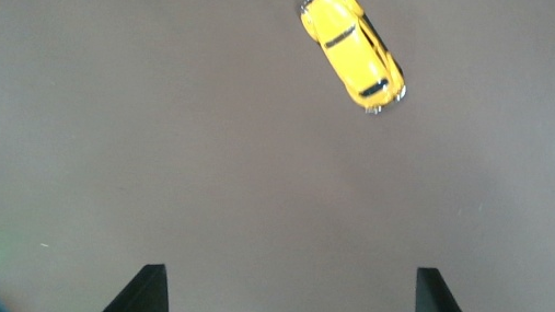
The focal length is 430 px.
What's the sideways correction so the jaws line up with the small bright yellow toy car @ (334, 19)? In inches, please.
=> Right 0.8 inches.
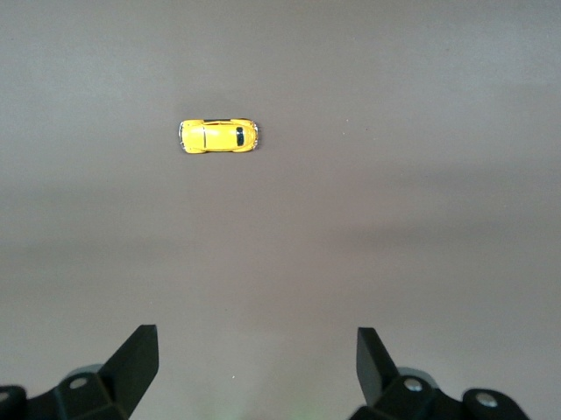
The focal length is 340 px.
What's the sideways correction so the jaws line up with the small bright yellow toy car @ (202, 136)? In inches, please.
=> Left 3.9 inches.
